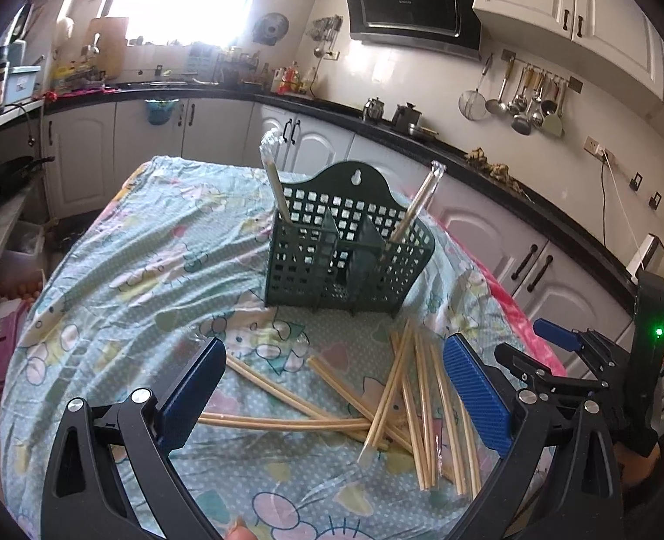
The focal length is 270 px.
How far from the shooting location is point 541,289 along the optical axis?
605mm

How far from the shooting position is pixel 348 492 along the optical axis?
155 millimetres

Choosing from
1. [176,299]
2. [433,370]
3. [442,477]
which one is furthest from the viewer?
[433,370]

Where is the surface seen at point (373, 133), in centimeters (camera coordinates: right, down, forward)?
(14.9, -48.7, 86.6)

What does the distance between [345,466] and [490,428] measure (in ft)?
0.502

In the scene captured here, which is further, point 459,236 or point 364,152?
point 364,152

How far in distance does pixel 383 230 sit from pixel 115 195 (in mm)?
1485

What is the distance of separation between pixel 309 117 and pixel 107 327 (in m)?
1.166

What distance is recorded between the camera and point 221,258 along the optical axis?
1.095ft

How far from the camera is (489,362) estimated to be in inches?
12.34

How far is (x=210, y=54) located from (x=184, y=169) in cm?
159.0

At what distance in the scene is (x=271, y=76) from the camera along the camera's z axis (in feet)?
5.333

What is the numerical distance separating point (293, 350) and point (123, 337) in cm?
17.6

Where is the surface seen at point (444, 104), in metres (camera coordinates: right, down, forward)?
(0.587, -0.858, 1.122)

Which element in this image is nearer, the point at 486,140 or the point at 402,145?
the point at 402,145

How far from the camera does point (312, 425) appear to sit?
0.627ft

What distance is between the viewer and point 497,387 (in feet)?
0.247

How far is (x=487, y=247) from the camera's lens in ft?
2.324

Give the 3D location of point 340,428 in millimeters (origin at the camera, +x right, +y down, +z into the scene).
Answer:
(7, 133, 197)

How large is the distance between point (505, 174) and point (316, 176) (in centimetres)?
100.4

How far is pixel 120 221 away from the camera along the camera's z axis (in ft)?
1.065

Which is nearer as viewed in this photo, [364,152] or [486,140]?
[364,152]

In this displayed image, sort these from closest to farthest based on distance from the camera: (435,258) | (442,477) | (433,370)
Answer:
(442,477) → (433,370) → (435,258)
